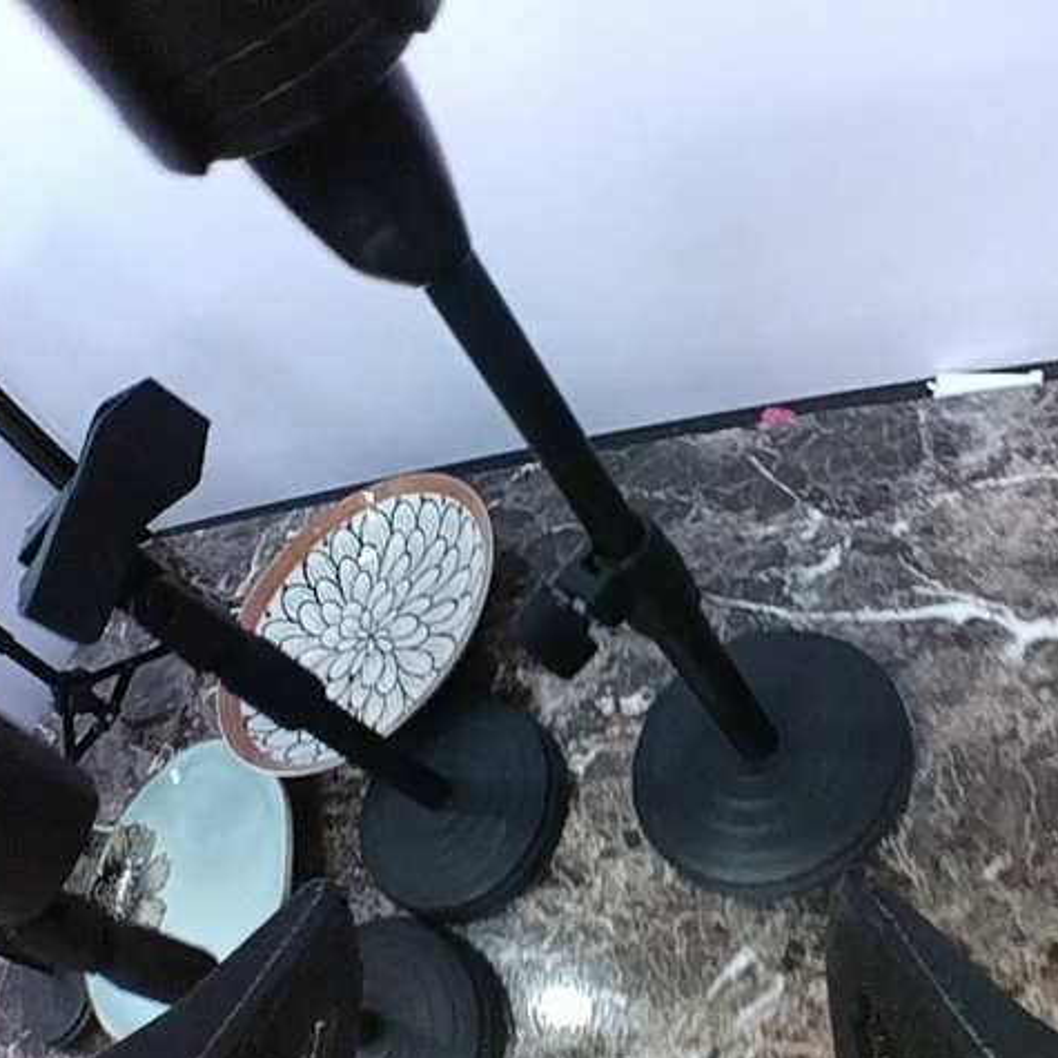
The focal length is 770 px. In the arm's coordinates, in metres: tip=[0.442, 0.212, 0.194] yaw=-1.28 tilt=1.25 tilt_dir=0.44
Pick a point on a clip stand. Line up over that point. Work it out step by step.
Clip stand: pixel (466, 802)
Spot straight below the gripper: (823, 1033)
Error right in the image ≈ -0.138 m
Error up in the image ≈ 0.112 m
Image right, in the arm's axes = (cos(yaw), sin(yaw)) = (cos(-1.28), sin(-1.28)) = (0.287, -0.958)
Image up, in the arm's axes = (-sin(yaw), cos(yaw)) = (0.958, 0.287)
Move = error right · image right + error up · image up = -0.138 · (0.287, -0.958) + 0.112 · (0.958, 0.287) = (0.068, 0.164) m
Target = tip + move = (0.442, 0.212) + (0.068, 0.164) = (0.510, 0.376) m
Length of the move = √(0.068² + 0.164²) = 0.178 m
Lined up to begin with (within 0.02 m)? 0.178 ≥ 0.02, so no
